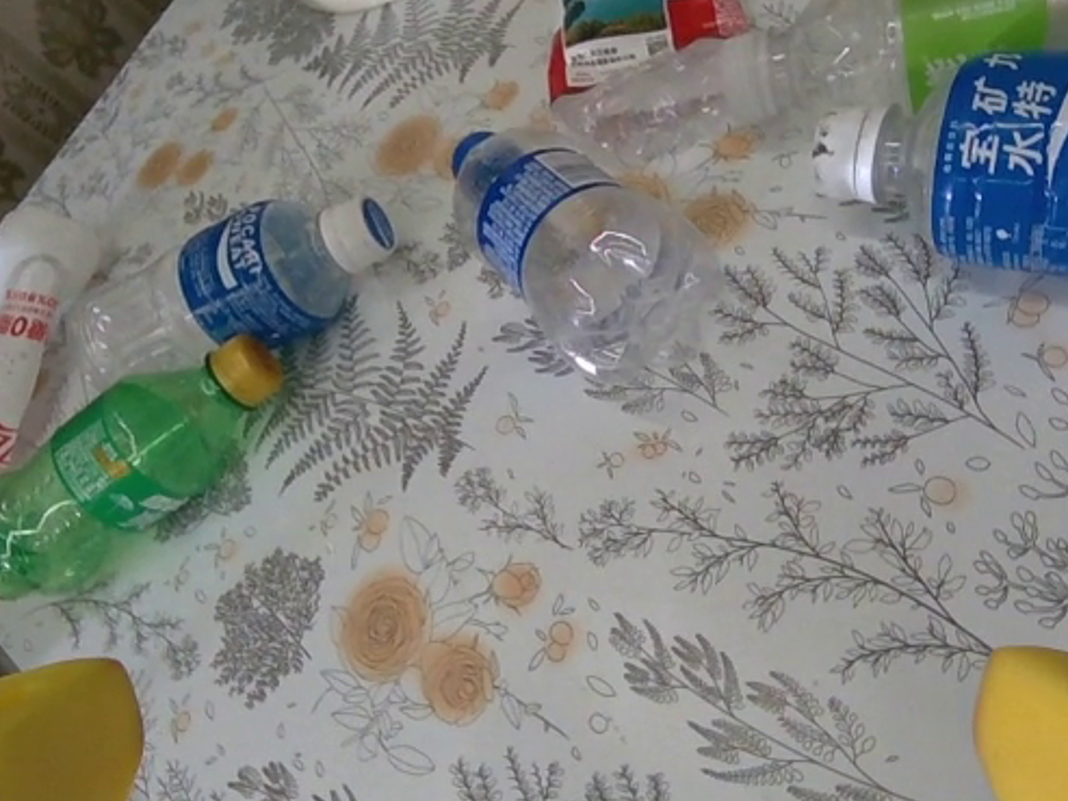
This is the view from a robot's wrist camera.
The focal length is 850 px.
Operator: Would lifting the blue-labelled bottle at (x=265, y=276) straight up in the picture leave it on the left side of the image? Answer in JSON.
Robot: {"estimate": "yes"}
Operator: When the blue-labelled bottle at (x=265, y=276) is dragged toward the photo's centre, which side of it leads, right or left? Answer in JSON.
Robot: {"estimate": "right"}
